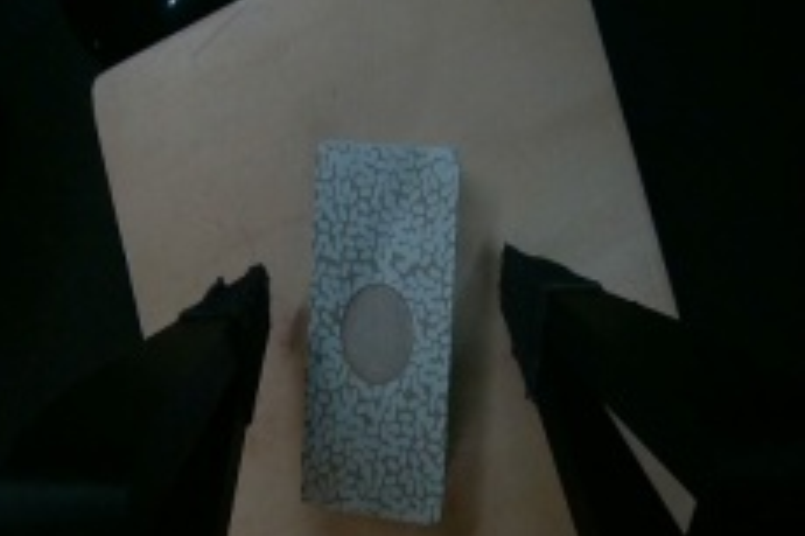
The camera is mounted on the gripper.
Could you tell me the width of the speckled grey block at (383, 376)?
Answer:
Around 3.2 centimetres, I'd say.
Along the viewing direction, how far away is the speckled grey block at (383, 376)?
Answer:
I'd say 12.7 centimetres.
